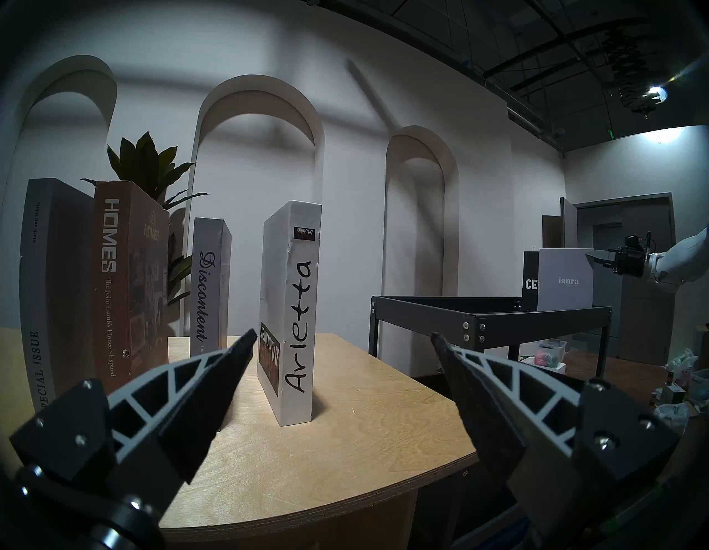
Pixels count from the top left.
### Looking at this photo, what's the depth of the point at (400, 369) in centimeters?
about 223 cm

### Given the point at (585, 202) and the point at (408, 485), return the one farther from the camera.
the point at (585, 202)

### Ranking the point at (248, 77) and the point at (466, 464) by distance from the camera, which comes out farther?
the point at (248, 77)

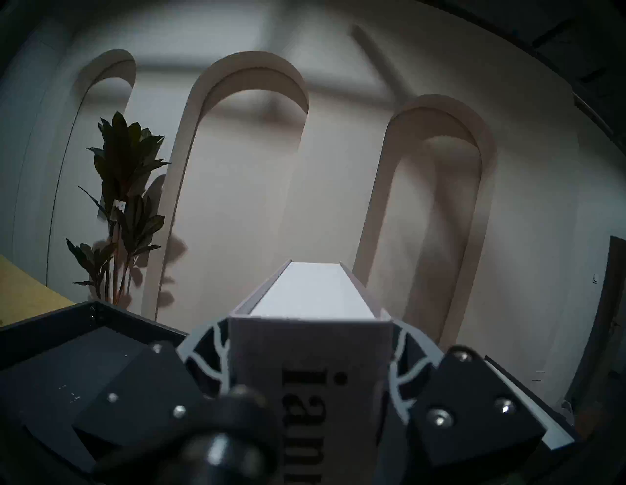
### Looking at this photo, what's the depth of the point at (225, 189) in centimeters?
about 163 cm

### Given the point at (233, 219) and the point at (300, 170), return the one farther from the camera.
the point at (233, 219)

